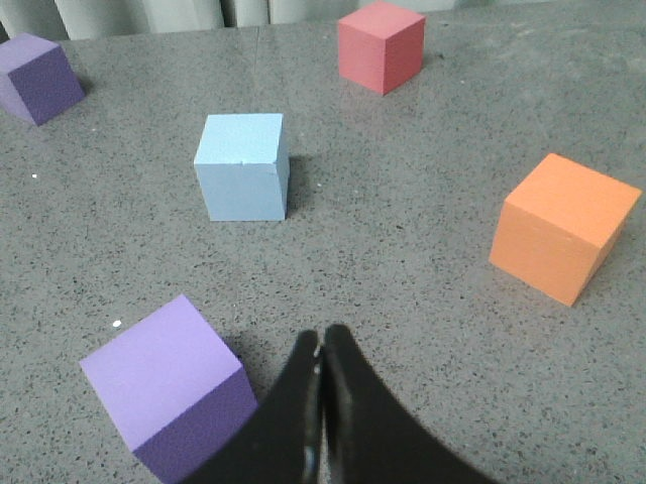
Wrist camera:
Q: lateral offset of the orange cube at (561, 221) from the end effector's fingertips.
Just about 13.8 centimeters right.
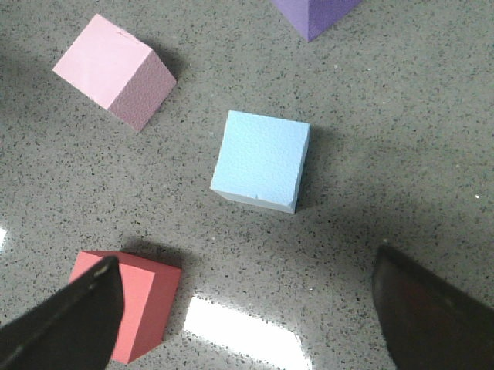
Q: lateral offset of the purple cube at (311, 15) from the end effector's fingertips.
Just about 4.9 centimeters right.
